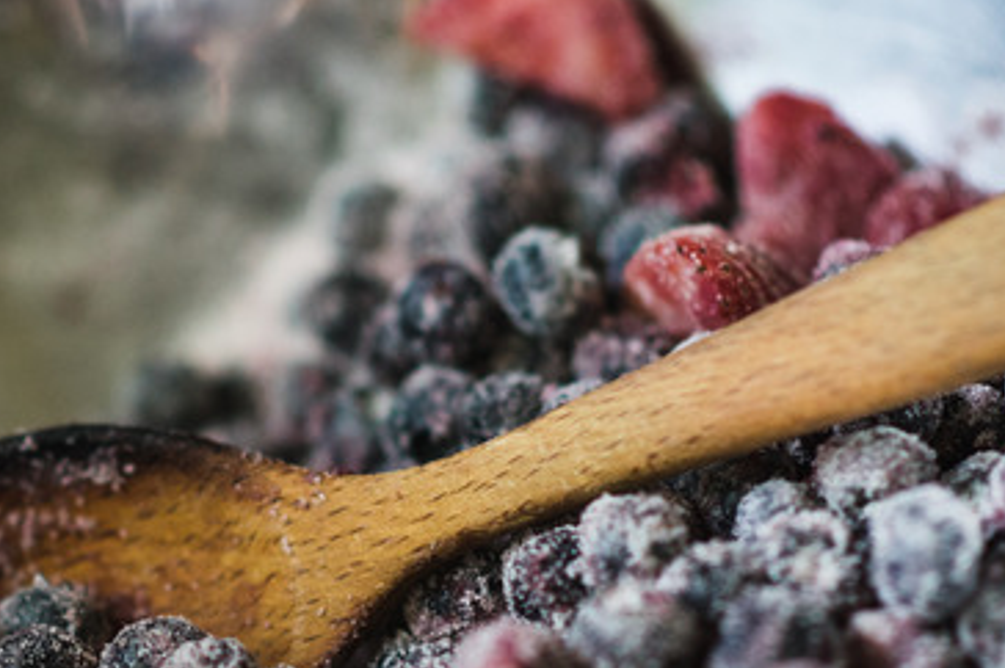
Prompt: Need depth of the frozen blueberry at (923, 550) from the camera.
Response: From where the picture was taken, the frozen blueberry at (923, 550) is about 7.8 in away.

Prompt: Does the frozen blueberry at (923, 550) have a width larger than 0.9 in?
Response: nope

